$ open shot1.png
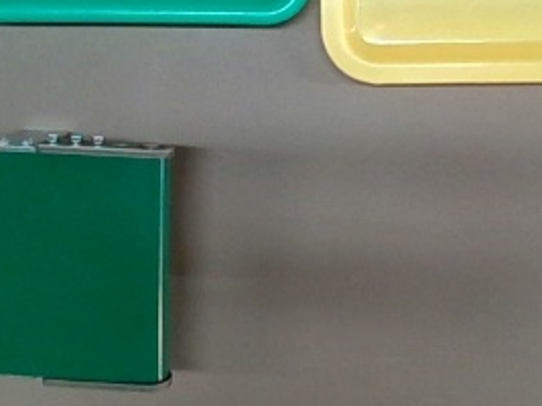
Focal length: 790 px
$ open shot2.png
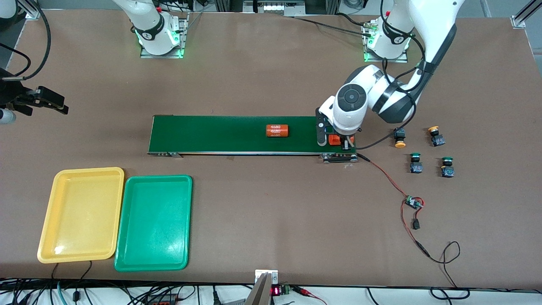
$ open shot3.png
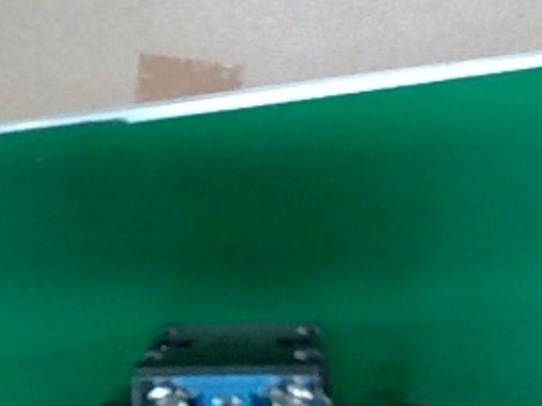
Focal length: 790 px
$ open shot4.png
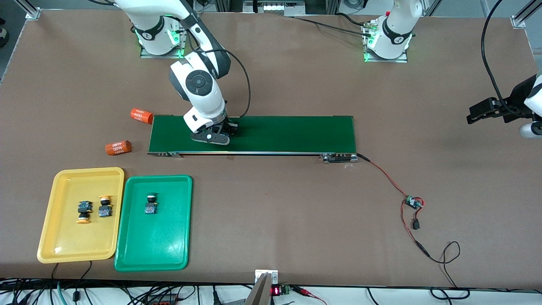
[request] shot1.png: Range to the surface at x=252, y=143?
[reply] The camera is separated from the surface at x=252, y=143 by 54.9 cm.
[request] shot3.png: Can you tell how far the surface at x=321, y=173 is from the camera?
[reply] The surface at x=321, y=173 is at a depth of 15.4 cm.
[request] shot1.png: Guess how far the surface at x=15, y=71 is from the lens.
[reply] From where the picture was taken, the surface at x=15, y=71 is about 55.3 cm away.
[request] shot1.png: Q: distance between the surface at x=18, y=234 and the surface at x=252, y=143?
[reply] As the crow flies, the surface at x=18, y=234 to the surface at x=252, y=143 is 16.4 cm.
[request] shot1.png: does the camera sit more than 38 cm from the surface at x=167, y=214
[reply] Yes
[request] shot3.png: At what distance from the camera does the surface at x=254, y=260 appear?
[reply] The z-distance from the camera to the surface at x=254, y=260 is 15.8 cm.
